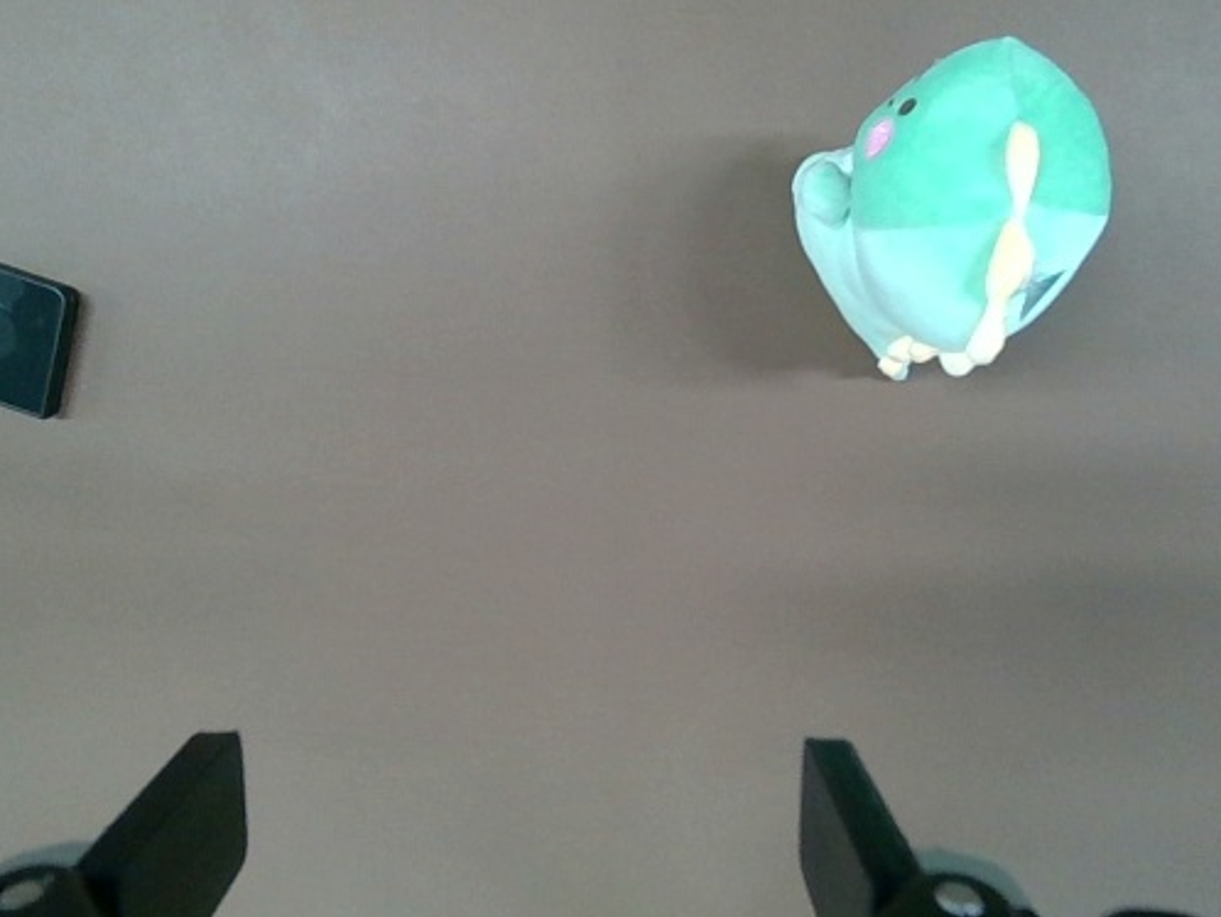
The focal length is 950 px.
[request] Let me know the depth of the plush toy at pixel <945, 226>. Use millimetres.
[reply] Around 377 mm.
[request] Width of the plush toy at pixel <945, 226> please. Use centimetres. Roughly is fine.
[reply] I'd put it at 11 cm.
